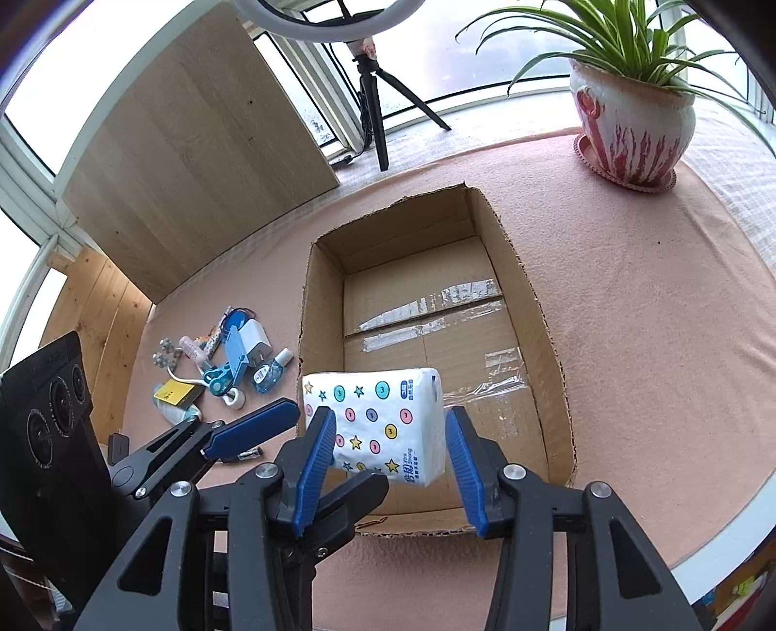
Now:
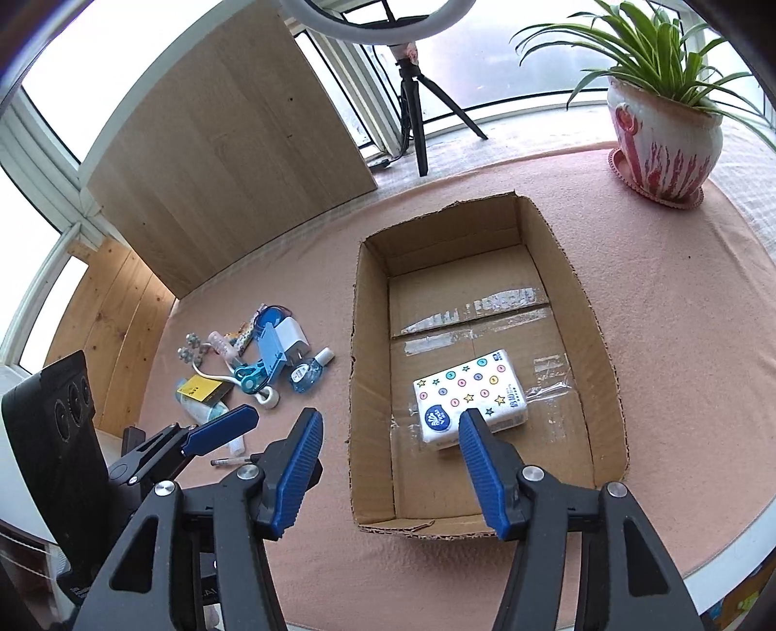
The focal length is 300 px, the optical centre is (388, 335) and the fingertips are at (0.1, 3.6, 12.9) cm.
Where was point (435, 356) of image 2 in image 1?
[387, 353]
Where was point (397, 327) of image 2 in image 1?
[350, 326]
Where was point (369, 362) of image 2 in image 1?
[320, 363]
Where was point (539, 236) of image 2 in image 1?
[489, 228]
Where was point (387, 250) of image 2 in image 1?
[339, 249]
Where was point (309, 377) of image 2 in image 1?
[270, 378]
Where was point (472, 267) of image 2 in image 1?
[425, 261]
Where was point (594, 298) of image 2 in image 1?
[551, 289]
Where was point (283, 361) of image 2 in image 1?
[246, 363]
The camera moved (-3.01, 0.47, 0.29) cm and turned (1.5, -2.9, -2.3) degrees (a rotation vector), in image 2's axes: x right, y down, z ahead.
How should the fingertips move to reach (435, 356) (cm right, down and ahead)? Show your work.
Same point in image 1: (387, 353)
Lens distortion: small
Corrected for the turn = (387, 353) rotated by (-1.5, 2.9, 2.3) degrees = (401, 361)
Shift in x = 401 - 435 = -34 px
Pixels from centre = 401 - 388 = 13 px
Depth = (focal length * move right - pixels from centre * move ahead) / shift = (300 * (-3.01) - 13 * 0.29) / (-34) = (-903 - 3.77) / (-34) = -906.77 / (-34) = 26.7 cm
Right of the camera = (x - centre x) * depth / focal length = (435 - 388) * 26.7 / 300 = 4.2 cm
Down from the camera = (y - centre y) * depth / focal length = (356 - 335) * 26.7 / 300 = 1.9 cm
Offset = (right, down, depth) - fingertips = (4.2, 1.9, 26.7) - (0.1, 3.6, 12.9) = (4.1, -1.7, 13.8) cm
Is that point where the fingertips would close? no
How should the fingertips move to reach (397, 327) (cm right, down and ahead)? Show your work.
Same point in image 1: (350, 326)
Lens distortion: small
Corrected for the turn = (350, 326) rotated by (-1.5, 2.9, 2.3) degrees = (366, 333)
Shift in x = 366 - 397 = -31 px
Pixels from centre = 366 - 388 = -22 px
Depth = (focal length * move right - pixels from centre * move ahead) / shift = (300 * (-3.01) - (-22) * 0.29) / (-31) = (-903 - (-6.38)) / (-31) = -896.62 / (-31) = 28.9 cm
Right of the camera = (x - centre x) * depth / focal length = (397 - 388) * 28.9 / 300 = 0.9 cm
Down from the camera = (y - centre y) * depth / focal length = (327 - 335) * 28.9 / 300 = -0.8 cm
Offset = (right, down, depth) - fingertips = (0.9, -0.8, 28.9) - (0.1, 3.6, 12.9) = (0.8, -4.4, 16.0) cm
Is that point where the fingertips would close? no
